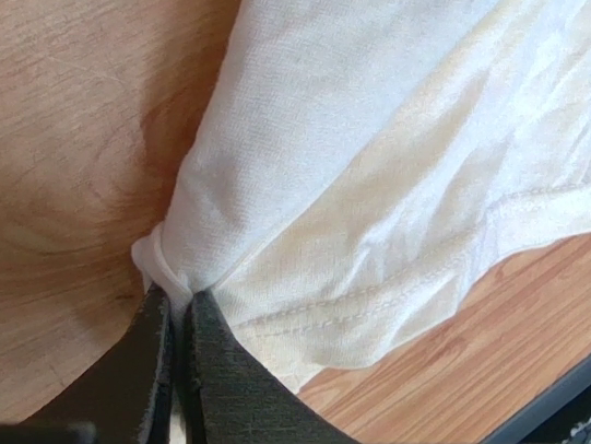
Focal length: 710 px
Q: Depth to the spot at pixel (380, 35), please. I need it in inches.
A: It's roughly 6.0 in from the lens.
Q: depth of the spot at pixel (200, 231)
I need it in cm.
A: About 14.1 cm.
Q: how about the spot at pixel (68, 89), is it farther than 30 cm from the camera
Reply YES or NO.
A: NO
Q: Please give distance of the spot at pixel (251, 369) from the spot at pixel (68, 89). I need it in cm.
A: My estimate is 5.9 cm.
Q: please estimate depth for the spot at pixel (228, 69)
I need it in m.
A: Roughly 0.136 m.
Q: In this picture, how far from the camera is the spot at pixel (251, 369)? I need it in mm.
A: I'd say 99 mm.
